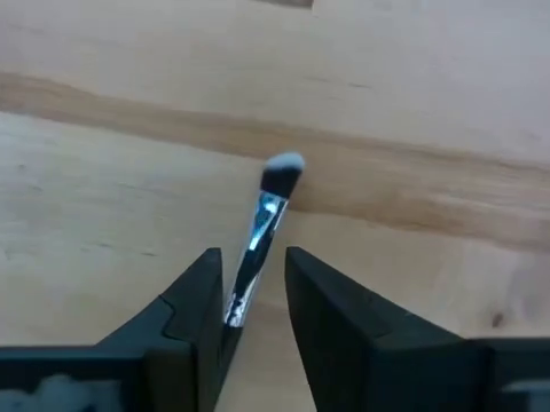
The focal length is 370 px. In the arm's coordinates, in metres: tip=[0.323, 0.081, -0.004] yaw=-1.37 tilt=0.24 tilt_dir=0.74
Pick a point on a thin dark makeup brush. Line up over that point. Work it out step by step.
Thin dark makeup brush: pixel (264, 223)
Spot straight below the gripper: (261, 259)
Error right in the image ≈ 0.000 m
Error up in the image ≈ 0.011 m
Image right, in the arm's axes = (cos(yaw), sin(yaw)) = (cos(-1.37), sin(-1.37)) = (0.199, -0.980)
Image up, in the arm's axes = (-sin(yaw), cos(yaw)) = (0.980, 0.199)
Move = error right × image right + error up × image up = 0.000 × (0.199, -0.980) + 0.011 × (0.980, 0.199) = (0.011, 0.002) m
Goal = tip + move = (0.323, 0.081) + (0.011, 0.002) = (0.334, 0.083) m
Length of the move = √(0.011² + 0.002²) = 0.011 m
Lined up before moving (within 0.02 m)? 0.011 < 0.02, so yes
